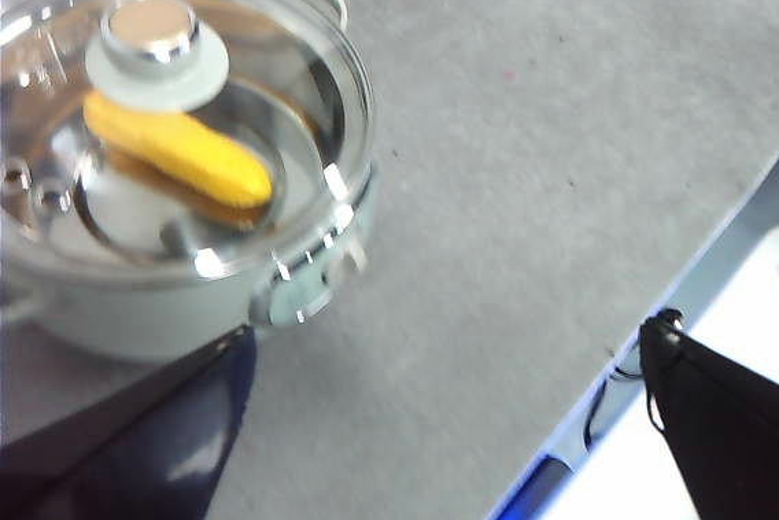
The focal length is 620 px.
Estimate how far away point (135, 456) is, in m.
0.089
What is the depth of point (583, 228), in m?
0.558
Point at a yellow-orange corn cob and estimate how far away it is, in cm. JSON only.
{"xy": [178, 150], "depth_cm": 40.7}
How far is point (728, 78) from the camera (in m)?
0.703
